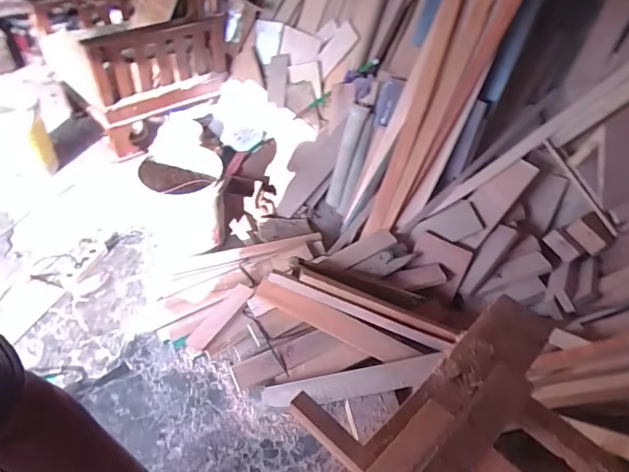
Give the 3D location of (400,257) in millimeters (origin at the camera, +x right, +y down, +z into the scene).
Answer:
(322, 82, 1661)

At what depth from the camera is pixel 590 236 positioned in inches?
65.44

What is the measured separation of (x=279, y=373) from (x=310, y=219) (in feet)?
2.549

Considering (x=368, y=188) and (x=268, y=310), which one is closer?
(x=268, y=310)

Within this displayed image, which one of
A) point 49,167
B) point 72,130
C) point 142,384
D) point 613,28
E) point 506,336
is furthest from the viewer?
point 72,130

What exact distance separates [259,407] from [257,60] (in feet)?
5.630

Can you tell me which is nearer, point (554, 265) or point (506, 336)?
point (506, 336)

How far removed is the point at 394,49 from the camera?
2248 mm

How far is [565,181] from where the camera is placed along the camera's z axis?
1771 mm

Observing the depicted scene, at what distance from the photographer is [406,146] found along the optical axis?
1801 mm

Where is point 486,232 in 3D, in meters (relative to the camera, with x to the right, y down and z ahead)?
(0.666, -0.012, 1.722)

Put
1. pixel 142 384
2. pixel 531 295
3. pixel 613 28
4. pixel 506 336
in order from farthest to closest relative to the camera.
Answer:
pixel 613 28
pixel 531 295
pixel 142 384
pixel 506 336

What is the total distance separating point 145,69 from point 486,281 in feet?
5.611

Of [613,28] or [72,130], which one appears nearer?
[613,28]

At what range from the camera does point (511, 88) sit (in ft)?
6.508

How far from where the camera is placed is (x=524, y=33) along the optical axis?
5.380ft

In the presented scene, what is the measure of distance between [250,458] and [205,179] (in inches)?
37.44

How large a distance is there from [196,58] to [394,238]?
55.95 inches

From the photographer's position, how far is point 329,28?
2097 mm

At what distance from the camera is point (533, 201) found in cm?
184.6

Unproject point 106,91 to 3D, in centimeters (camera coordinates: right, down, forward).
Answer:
(-92.4, -64.2, 197.2)

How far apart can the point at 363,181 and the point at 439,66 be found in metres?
0.549

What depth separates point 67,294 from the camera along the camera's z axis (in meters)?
1.647
